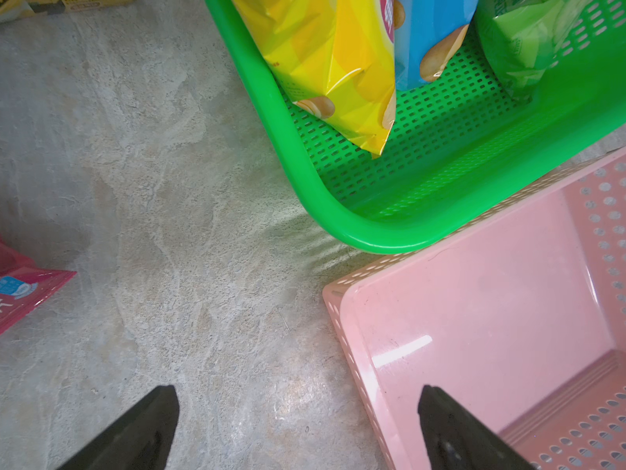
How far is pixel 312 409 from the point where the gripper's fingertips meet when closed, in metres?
0.162

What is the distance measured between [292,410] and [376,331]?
0.099m

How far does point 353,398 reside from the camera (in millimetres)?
238

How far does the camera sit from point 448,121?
0.282 meters

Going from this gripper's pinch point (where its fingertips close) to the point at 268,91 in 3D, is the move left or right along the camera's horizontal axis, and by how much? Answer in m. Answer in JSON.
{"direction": "left", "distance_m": 0.020}

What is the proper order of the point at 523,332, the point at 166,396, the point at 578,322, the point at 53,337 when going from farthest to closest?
the point at 578,322 > the point at 523,332 > the point at 53,337 > the point at 166,396

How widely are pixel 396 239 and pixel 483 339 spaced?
202mm

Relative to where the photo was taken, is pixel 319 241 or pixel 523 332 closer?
pixel 319 241

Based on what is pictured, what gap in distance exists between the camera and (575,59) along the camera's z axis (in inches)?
11.16

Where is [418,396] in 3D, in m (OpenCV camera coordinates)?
(0.100, 0.146, 0.252)

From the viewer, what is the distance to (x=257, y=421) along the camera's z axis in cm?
21.5

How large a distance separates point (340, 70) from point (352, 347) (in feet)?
0.509

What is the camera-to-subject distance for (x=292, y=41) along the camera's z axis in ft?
0.417

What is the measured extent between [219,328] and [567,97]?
0.397 m

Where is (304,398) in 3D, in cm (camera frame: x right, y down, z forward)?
(-0.8, 13.5, 22.6)

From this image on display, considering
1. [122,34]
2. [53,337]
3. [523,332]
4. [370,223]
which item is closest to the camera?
[370,223]

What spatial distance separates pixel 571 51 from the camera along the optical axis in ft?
0.935

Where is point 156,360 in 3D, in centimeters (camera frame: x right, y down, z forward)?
(-12.5, 9.3, 19.9)

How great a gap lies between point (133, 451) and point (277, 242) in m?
0.171

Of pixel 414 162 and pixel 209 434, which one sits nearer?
pixel 209 434

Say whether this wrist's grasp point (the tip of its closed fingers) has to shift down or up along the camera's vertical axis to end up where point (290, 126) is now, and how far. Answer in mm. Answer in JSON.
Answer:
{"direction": "up", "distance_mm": 109}

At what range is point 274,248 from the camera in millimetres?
230

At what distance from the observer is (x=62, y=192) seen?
0.193 m

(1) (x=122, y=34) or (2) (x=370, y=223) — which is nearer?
(2) (x=370, y=223)

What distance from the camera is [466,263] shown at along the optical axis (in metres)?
0.277

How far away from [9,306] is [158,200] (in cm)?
10.7

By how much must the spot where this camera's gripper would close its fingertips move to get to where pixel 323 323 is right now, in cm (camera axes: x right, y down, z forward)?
(1.3, 2.2, 14.3)
